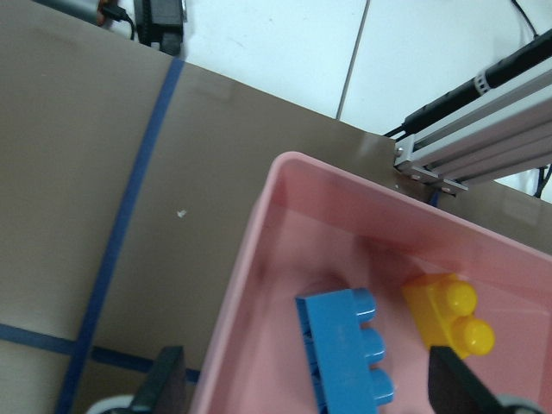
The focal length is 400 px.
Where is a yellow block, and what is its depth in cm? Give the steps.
Location: (442, 301)
Edges: (431, 274), (467, 356)
Apparent size = sqrt((467 - 431)^2 + (356 - 274)^2) = 90 px
Real size ≈ 6.8 cm
Distance from the camera = focal length * real size / apparent size = 400 * 6.8 / 90 = 30.2 cm
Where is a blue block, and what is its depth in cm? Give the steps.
Location: (341, 348)
Edges: (308, 361), (384, 345)
Apparent size = sqrt((384 - 308)^2 + (361 - 345)^2) = 78 px
Real size ≈ 6.0 cm
Distance from the camera = focal length * real size / apparent size = 400 * 6.0 / 78 = 30.8 cm
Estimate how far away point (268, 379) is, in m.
0.314
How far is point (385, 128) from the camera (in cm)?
45.7
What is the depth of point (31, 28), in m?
0.312
